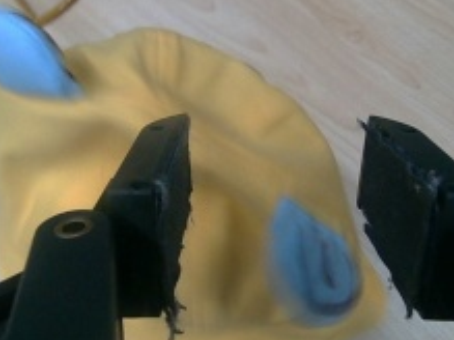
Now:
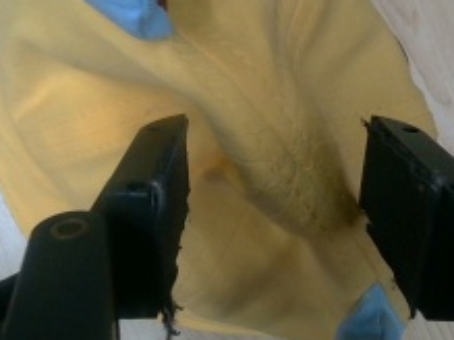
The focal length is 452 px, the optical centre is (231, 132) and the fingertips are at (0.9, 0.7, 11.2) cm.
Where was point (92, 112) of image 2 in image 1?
[68, 189]
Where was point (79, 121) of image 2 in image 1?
[62, 200]
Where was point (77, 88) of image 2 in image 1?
[52, 181]
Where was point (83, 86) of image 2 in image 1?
[55, 177]
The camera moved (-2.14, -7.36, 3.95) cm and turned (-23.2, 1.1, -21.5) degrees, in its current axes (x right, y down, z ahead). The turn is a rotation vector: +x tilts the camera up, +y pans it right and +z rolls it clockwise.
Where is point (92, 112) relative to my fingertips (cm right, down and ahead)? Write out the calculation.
Match in image 1: (68, 189)
Lens distortion: small
Corrected for the turn = (68, 189) rotated by (23.2, -1.1, 21.5) degrees = (74, -65)
Parallax in y = -65 - 112 = -177 px
Pixels from centre = -65 - 132 = -197 px
Depth = (focal length * move down - pixels from centre * move ahead) / parallax = (452 * (-7.36) - (-197) * 3.95) / (-177) = (-3326.72 - (-778.15)) / (-177) = -2548.57 / (-177) = 14.4 cm
Right of the camera = (x - centre x) * depth / focal length = (92 - 231) * 14.4 / 452 = -4.4 cm
Down from the camera = (y - centre y) * depth / focal length = (112 - 132) * 14.4 / 452 = -0.6 cm
Offset = (right, down, depth) - fingertips = (-4.4, -0.6, 14.4) - (0.9, 0.7, 11.2) = (-5.3, -1.3, 3.2) cm
Between the fingers? no
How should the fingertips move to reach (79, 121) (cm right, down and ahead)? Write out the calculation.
Match in image 1: (62, 200)
Lens distortion: small
Corrected for the turn = (62, 200) rotated by (23.2, -1.1, 21.5) degrees = (65, -56)
Parallax in y = -56 - 121 = -177 px
Pixels from centre = -56 - 132 = -188 px
Depth = (focal length * move down - pixels from centre * move ahead) / parallax = (452 * (-7.36) - (-188) * 3.95) / (-177) = (-3326.72 - (-742.6)) / (-177) = -2584.12 / (-177) = 14.6 cm
Right of the camera = (x - centre x) * depth / focal length = (79 - 231) * 14.6 / 452 = -4.9 cm
Down from the camera = (y - centre y) * depth / focal length = (121 - 132) * 14.6 / 452 = -0.4 cm
Offset = (right, down, depth) - fingertips = (-4.9, -0.4, 14.6) - (0.9, 0.7, 11.2) = (-5.8, -1.1, 3.4) cm
Between the fingers? no
